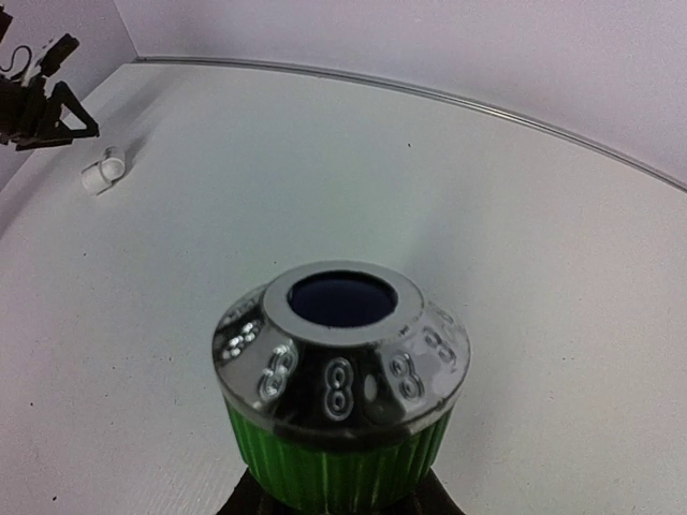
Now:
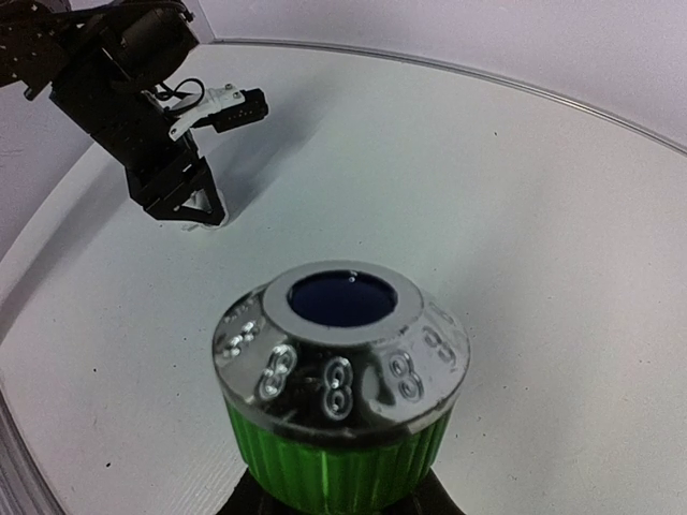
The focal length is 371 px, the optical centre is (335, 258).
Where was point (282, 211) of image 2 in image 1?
[200, 235]
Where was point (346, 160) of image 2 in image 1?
[260, 179]
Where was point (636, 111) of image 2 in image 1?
[553, 114]
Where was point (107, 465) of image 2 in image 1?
[54, 498]
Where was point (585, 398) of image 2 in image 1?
[509, 399]
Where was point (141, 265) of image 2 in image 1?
[67, 295]
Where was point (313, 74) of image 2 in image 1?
[231, 92]
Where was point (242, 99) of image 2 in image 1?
moved
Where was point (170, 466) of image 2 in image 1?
[112, 495]
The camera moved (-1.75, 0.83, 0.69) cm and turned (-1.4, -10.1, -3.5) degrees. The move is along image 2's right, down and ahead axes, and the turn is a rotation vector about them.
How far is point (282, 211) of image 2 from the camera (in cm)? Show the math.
Same point in image 1: (200, 235)
Lens distortion: too large to triangulate
Depth ≈ 37.5 cm
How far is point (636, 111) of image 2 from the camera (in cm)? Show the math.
Same point in image 1: (553, 114)
Lens distortion: too large to triangulate
Depth ≈ 34.3 cm
